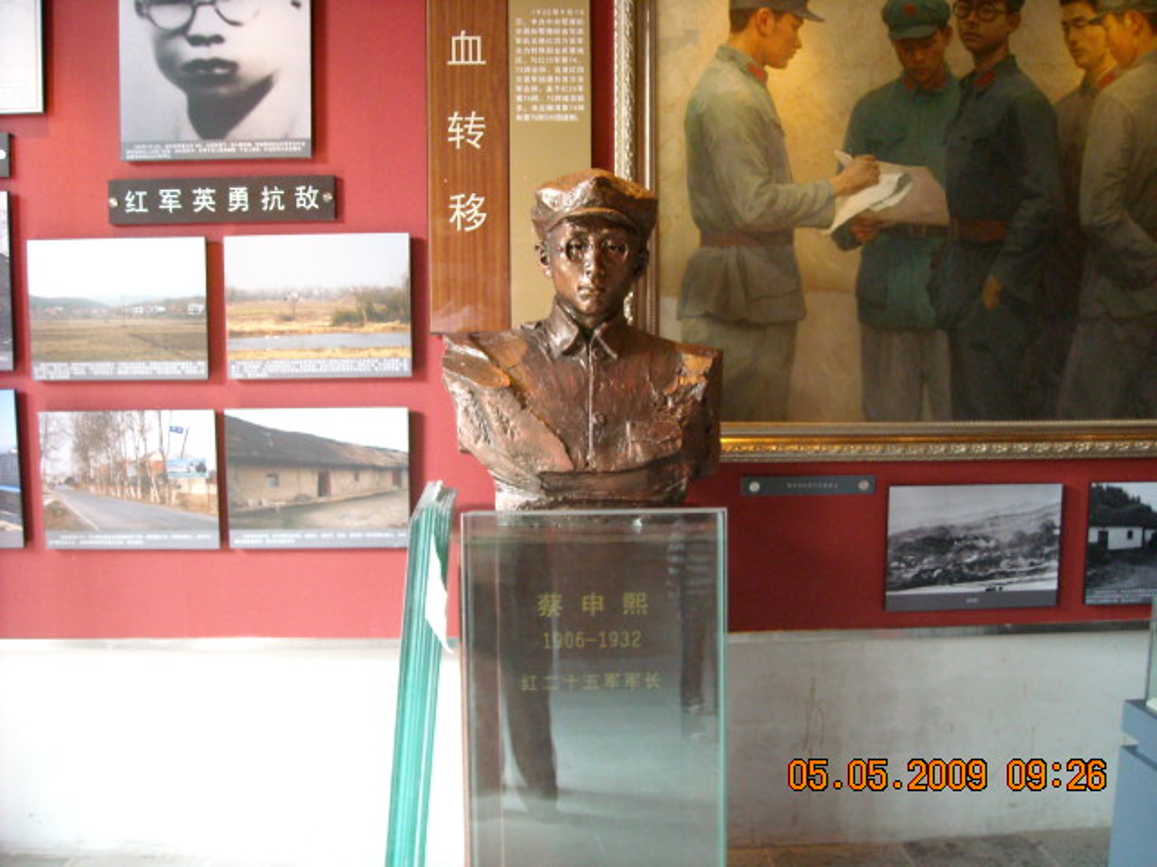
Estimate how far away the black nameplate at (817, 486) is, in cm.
326.7
